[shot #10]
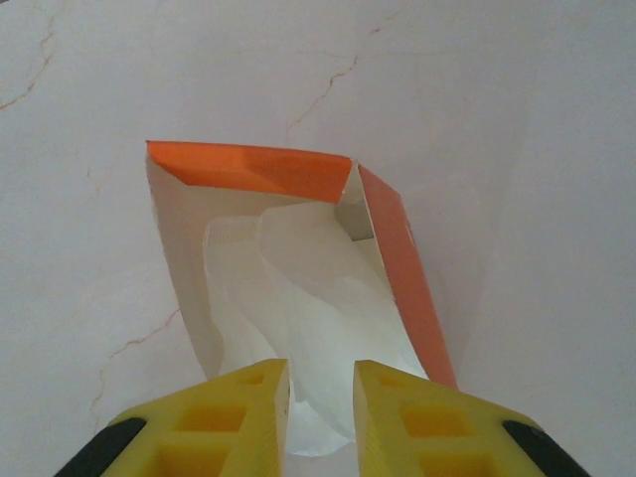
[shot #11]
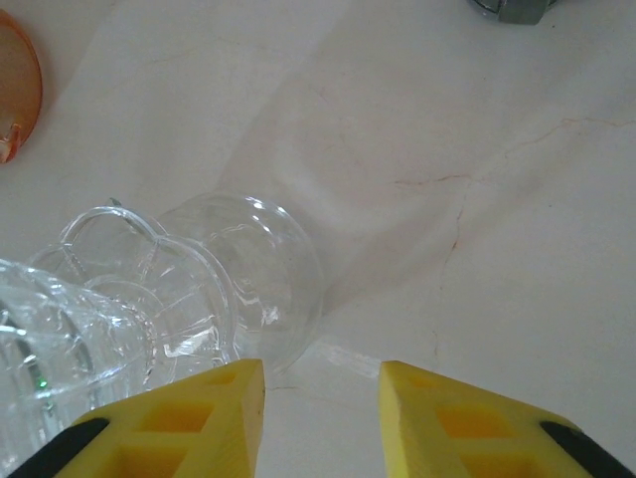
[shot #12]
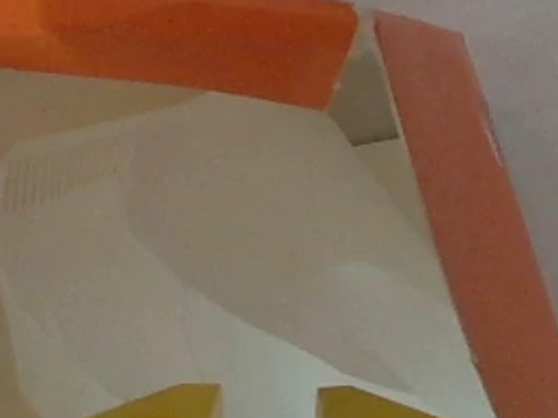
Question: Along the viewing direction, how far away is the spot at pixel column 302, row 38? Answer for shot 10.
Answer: 0.22 metres from the camera.

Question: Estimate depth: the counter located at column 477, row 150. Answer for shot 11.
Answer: That's 0.19 metres.

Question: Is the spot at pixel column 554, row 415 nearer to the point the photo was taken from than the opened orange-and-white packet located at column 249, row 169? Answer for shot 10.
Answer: no

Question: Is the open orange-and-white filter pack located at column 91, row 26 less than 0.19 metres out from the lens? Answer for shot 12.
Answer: yes

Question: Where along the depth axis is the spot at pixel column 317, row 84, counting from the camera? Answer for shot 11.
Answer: 0.21 metres or so.

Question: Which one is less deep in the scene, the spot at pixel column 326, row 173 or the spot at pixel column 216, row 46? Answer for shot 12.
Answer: The closer one is the spot at pixel column 216, row 46.

